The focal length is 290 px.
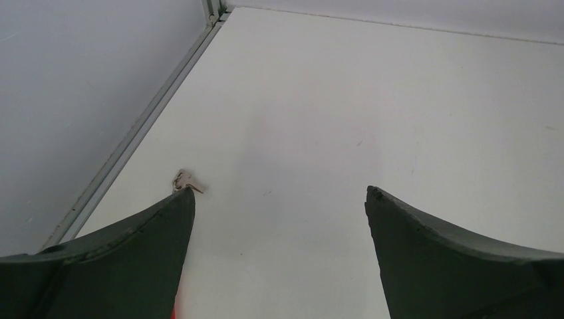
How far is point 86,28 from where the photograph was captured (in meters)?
0.301

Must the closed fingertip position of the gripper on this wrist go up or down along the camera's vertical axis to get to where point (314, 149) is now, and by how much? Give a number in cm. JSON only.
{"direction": "up", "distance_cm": 3.0}

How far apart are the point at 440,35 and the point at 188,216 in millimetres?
470

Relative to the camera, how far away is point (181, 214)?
0.128 m

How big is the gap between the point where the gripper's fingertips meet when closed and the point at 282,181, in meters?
0.142

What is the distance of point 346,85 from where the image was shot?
1.230 feet

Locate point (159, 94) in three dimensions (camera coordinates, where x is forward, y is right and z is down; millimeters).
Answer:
(398, -174, -93)

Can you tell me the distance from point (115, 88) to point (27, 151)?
122 mm

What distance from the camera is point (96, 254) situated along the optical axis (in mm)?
71

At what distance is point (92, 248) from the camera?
0.074m

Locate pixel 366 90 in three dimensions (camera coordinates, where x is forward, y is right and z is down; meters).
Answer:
(0.367, 0.106, -0.090)

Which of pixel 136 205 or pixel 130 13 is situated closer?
pixel 136 205

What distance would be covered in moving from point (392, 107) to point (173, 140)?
264 mm

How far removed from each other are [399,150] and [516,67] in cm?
24.0

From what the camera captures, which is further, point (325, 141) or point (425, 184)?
point (325, 141)

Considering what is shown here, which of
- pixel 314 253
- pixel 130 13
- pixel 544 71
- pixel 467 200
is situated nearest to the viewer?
pixel 314 253

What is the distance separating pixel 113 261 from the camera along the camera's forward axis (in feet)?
0.254

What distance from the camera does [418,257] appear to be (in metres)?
0.092

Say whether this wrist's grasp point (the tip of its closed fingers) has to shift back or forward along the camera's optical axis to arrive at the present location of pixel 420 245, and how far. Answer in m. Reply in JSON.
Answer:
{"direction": "back", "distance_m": 0.059}

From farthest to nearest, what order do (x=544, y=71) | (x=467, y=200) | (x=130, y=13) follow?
(x=544, y=71), (x=130, y=13), (x=467, y=200)

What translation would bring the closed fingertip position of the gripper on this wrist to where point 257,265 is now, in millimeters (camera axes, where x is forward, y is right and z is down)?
(94, -21, 72)

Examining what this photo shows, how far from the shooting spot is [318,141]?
322 millimetres

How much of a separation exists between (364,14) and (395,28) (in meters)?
0.056

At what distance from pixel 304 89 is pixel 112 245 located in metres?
0.326

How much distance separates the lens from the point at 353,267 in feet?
0.791

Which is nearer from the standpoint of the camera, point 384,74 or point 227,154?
point 227,154

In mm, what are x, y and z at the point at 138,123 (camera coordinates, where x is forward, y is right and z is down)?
(371, -189, -49)
